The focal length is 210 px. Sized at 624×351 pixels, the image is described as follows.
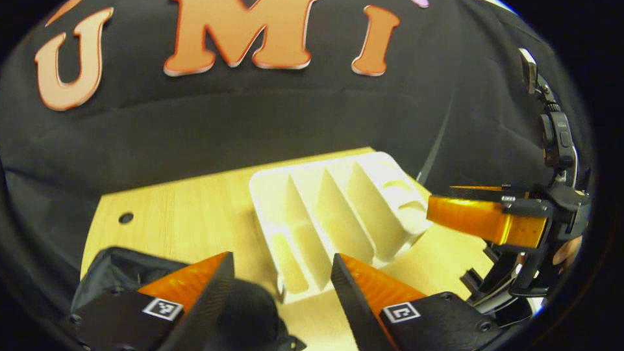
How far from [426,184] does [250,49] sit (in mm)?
1449

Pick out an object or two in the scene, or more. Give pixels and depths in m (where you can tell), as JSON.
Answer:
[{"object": "black schoolbag", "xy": [250, 334]}, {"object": "white slotted bookshelf", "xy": [338, 214]}, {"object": "wooden table", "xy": [179, 214], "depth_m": 0.485}, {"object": "black cloth wall", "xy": [231, 116], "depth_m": 0.529}]

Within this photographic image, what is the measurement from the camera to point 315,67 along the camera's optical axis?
525 millimetres

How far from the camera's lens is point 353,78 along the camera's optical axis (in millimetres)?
618

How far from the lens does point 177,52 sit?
321 millimetres

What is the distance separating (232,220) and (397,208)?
404mm

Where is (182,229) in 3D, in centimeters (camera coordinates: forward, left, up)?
(44.4, 32.9, -16.1)

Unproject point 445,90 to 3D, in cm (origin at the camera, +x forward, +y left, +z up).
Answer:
(86.1, -73.7, 50.6)

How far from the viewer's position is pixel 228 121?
53.5 cm

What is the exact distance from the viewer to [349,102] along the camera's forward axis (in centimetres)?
68.9

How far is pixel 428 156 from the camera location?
125.9cm

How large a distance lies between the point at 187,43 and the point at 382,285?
564 millimetres

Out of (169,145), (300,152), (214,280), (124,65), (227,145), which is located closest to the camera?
(214,280)

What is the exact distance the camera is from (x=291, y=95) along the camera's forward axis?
1.865ft

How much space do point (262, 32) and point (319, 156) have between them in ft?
1.804

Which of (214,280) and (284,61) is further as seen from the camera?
(284,61)

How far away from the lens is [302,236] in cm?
44.3

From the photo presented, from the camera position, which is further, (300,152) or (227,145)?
(300,152)
